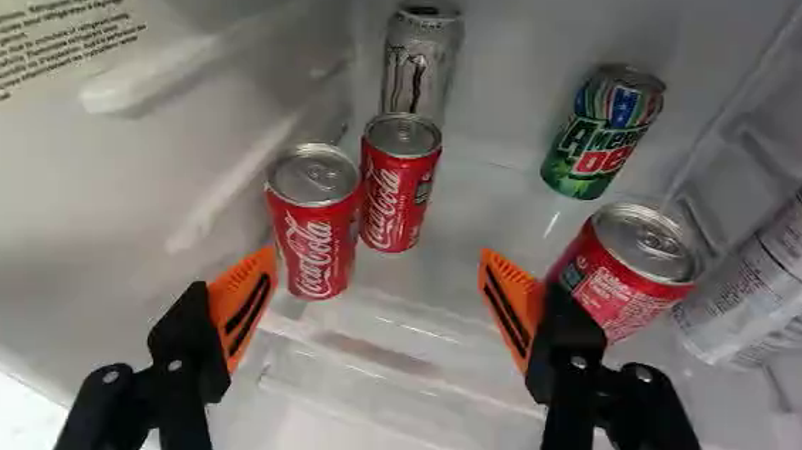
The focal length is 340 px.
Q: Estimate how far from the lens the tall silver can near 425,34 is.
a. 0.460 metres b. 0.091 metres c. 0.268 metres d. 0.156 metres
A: c
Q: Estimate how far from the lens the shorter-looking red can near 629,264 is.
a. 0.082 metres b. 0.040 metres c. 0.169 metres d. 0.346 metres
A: c
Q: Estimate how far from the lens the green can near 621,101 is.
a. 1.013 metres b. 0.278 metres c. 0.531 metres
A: b
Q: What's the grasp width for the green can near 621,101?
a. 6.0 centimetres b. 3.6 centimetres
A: a
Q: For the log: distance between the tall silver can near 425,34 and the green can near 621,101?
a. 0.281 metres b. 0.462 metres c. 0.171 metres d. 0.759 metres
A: c
